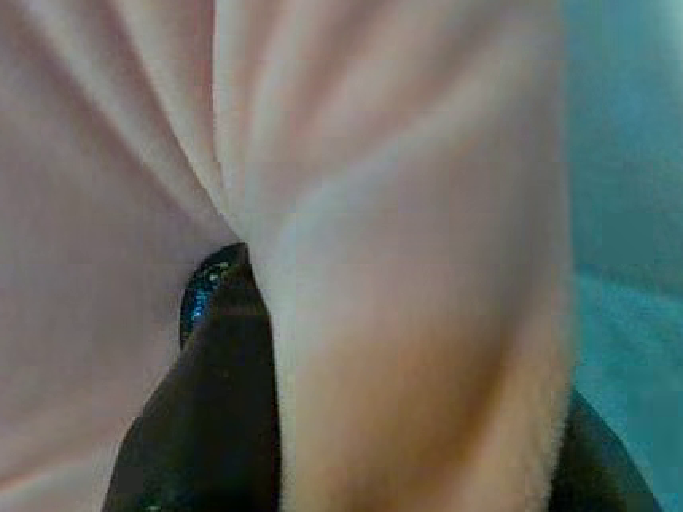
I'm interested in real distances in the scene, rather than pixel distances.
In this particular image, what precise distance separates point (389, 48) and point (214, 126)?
2.4cm

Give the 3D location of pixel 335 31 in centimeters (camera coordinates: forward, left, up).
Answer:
(6.3, 0.1, 2.3)

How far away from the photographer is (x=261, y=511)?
5.6 centimetres

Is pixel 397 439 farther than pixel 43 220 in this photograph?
No

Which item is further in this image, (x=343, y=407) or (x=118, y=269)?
(x=118, y=269)

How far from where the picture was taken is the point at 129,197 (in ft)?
0.303

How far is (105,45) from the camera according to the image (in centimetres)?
7.7

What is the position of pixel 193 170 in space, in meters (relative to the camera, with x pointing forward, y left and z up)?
(0.087, 0.020, 0.012)

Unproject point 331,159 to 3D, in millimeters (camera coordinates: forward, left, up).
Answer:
(63, 1, 10)

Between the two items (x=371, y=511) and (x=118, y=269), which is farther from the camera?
(x=118, y=269)

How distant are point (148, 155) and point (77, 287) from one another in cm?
2.6

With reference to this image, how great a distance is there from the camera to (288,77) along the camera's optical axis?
0.211 feet

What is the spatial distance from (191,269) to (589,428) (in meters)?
0.062

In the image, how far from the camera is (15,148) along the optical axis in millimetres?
86

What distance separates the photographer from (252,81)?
66 mm

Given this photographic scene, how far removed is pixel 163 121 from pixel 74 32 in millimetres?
15

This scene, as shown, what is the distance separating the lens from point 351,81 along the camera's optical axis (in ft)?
0.208

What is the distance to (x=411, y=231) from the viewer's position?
61mm

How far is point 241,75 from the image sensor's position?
67 mm

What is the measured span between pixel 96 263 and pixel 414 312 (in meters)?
0.057
